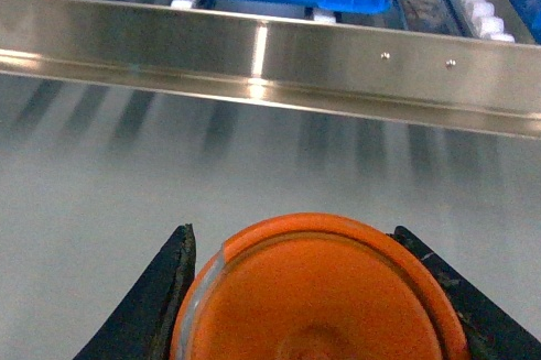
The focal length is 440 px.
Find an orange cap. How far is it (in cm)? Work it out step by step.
Location: (311, 301)
Edge pixels: (184, 301), (447, 301)
Span in pixels = 447 - 184 = 263 px
Actual span ≈ 4.1 cm
Depth = focal length * actual span / span in pixels = 440 * 4.1 / 263 = 6.9 cm
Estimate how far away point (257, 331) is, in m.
0.067
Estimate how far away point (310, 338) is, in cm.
6.6
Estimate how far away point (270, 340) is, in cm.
6.6
